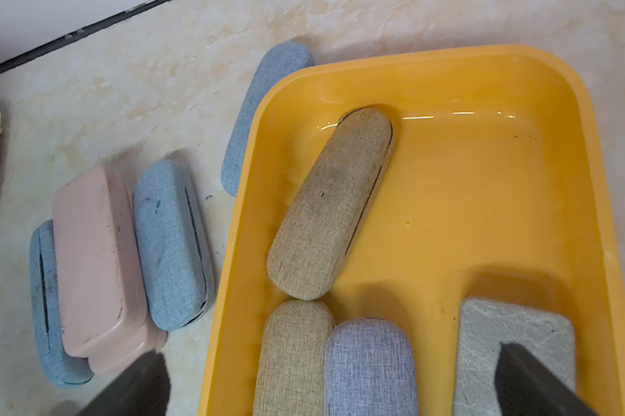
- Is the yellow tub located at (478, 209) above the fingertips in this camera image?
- yes
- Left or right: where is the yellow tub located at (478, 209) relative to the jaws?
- right
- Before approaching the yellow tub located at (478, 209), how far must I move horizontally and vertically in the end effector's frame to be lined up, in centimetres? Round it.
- right 12 cm, down 9 cm
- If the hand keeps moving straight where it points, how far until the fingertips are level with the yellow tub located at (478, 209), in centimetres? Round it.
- 20 cm
